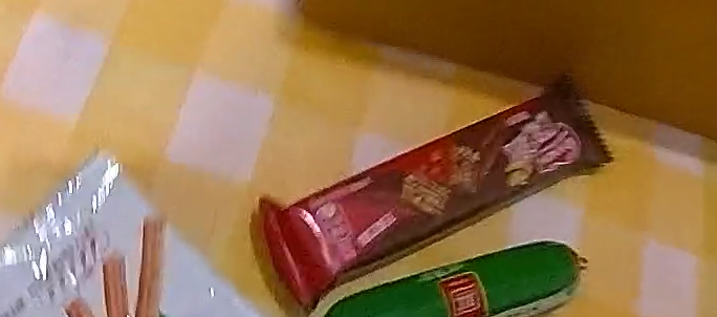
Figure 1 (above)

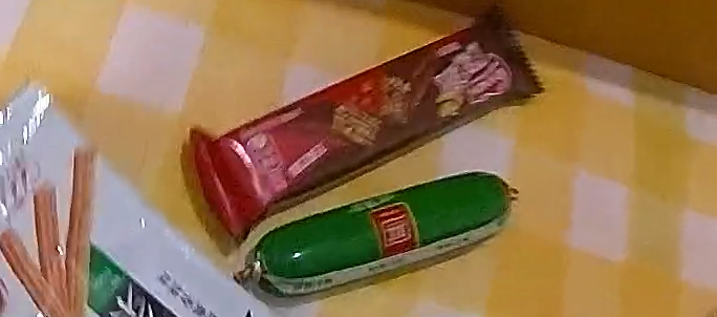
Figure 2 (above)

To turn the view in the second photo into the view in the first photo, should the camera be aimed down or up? up
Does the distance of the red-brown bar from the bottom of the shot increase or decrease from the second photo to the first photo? decrease
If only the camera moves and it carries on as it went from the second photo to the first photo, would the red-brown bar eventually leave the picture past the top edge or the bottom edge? the bottom edge
